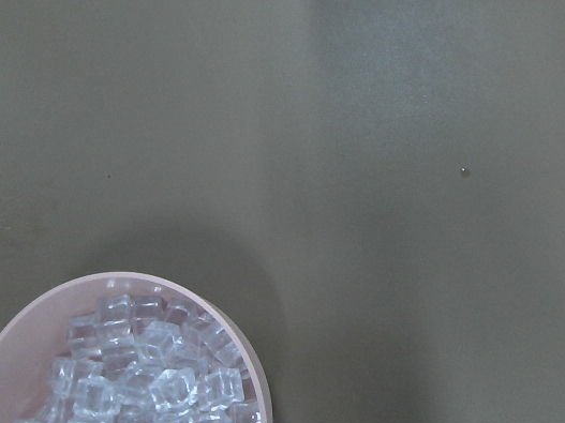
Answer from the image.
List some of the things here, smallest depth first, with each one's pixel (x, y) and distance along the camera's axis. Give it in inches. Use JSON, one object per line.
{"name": "clear plastic cube", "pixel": [219, 390], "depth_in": 12.9}
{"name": "clear plastic cube", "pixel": [173, 391], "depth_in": 13.0}
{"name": "clear plastic cube", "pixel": [133, 384], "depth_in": 13.1}
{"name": "clear plastic cube", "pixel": [97, 396], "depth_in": 13.2}
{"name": "clear plastic cube", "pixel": [157, 342], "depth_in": 13.4}
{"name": "clear plastic cube", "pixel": [117, 354], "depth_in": 13.5}
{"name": "clear plastic cube", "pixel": [64, 374], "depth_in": 13.6}
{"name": "clear plastic cube", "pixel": [113, 315], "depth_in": 13.7}
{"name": "clear plastic cube", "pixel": [179, 312], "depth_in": 13.8}
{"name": "clear plastic cube", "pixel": [83, 342], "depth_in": 13.8}
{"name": "clear plastic cube", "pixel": [146, 310], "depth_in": 13.8}

